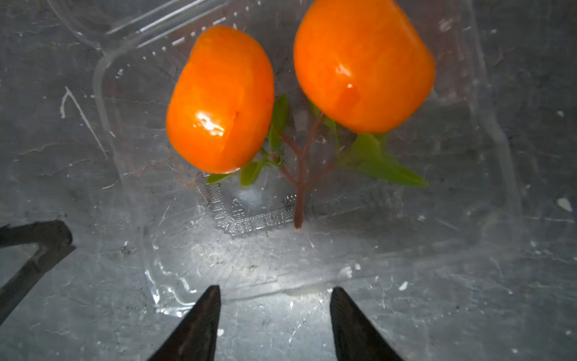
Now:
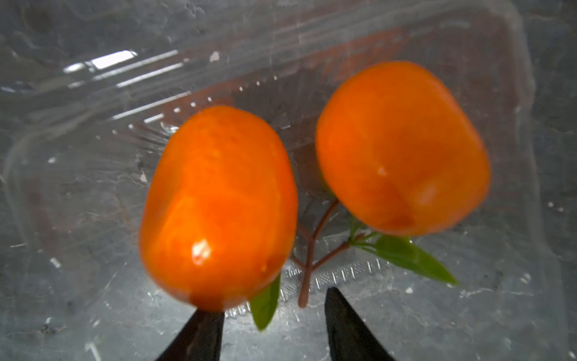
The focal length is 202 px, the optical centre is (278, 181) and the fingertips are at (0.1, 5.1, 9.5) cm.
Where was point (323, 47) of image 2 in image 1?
out of view
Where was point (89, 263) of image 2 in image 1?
[151, 199]
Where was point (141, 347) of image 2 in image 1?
[187, 265]
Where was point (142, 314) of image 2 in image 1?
[188, 239]
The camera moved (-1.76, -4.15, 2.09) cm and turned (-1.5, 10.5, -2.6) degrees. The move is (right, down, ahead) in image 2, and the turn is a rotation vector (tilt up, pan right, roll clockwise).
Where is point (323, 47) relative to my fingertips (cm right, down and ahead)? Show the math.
Same point in image 1: out of view, so can't triangulate
Depth ≈ 11.3 cm
Right of the camera ≈ 2.5 cm
Down from the camera ≈ -7.0 cm
Offset = (right, down, depth) − fingertips = (2.5, -7.0, 11.3) − (0.1, 5.1, 9.5) = (2.4, -12.1, 1.8) cm
Would the fingertips close on that exact spot? no
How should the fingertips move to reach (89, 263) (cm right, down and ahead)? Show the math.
Same point in image 1: (151, 199)
Lens distortion: small
Corrected for the turn = (151, 199) rotated by (1.5, -10.5, 2.6) degrees = (91, 188)
Disparity in y = 188 − 263 = -75 px
Pixels from centre = 188 − 181 = 7 px
Depth = (focal length × move down − pixels from centre × move ahead) / disparity = (202 × (-4.15) − 7 × 2.09) / (-75) = (-838.3 − 14.63) / (-75) = -852.93 / (-75) = 11.4 cm
Right of the camera ≈ -10.7 cm
Down from the camera ≈ 4.4 cm
Offset = (right, down, depth) − fingertips = (-10.7, 4.4, 11.4) − (0.1, 5.1, 9.5) = (-10.8, -0.7, 1.9) cm
Would the fingertips close on that exact spot? no
